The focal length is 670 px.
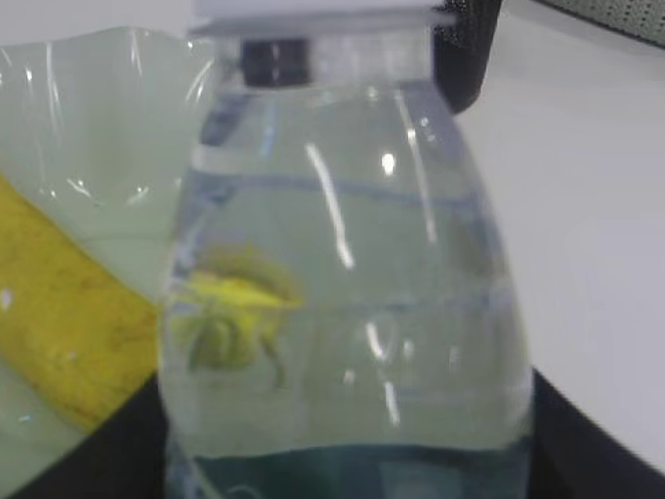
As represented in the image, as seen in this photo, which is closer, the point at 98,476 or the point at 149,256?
the point at 98,476

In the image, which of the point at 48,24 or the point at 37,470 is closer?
the point at 37,470

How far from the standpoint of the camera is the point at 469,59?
327 mm

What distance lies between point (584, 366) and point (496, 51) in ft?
0.72

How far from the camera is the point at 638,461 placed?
0.263 ft

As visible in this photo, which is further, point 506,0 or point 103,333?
point 506,0

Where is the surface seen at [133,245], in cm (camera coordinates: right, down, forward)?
(-7.7, -0.2, 26.2)

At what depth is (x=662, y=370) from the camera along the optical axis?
24.3cm

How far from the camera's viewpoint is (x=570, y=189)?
0.31 meters

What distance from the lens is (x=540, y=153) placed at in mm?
328

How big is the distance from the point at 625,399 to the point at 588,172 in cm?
12.5

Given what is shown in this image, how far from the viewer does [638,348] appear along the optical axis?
0.817 ft

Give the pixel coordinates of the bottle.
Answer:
(341,315)

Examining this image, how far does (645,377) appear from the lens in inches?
9.48

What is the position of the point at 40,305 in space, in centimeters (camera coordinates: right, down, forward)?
(-8.5, 1.6, 20.0)

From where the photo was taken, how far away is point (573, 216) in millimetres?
297

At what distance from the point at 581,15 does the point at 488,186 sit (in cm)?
19.4

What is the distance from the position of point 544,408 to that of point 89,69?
23.3 centimetres
